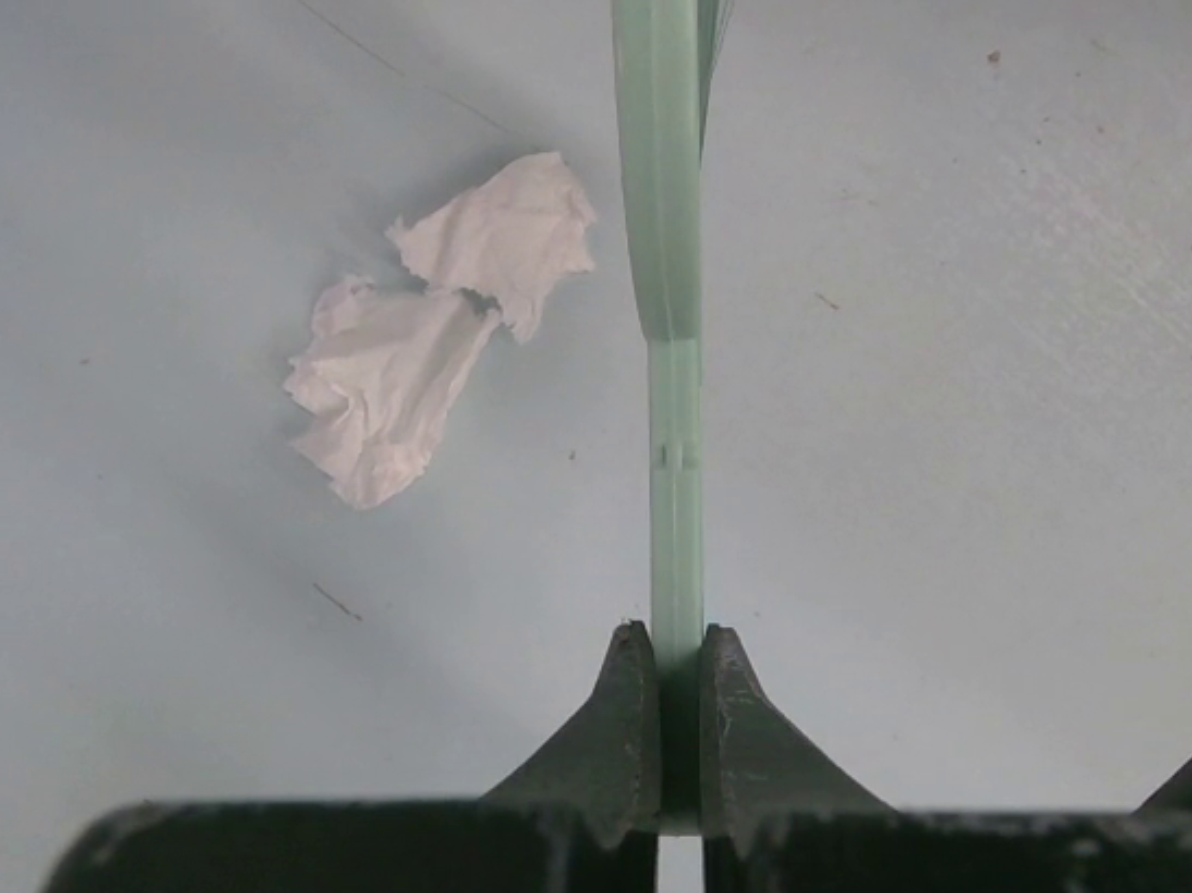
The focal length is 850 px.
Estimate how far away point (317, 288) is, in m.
0.338
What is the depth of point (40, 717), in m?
0.381
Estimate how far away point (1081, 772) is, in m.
0.352
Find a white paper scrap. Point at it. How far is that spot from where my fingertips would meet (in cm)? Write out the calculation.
Where the fingertips would meet: pixel (685, 630), depth: about 14.9 cm
White paper scrap: pixel (511, 234), depth: about 31.6 cm
Forward = object depth - fingertip depth = 31.6 - 14.9 = 16.7 cm
Right of the fingertips: about -6.7 cm
Down from the fingertips: about -12.8 cm
Straight-line distance = sqrt(forward^2 + right^2 + down^2) = sqrt(16.7^2 + (-6.7)^2 + (-12.8)^2) = 22.1 cm
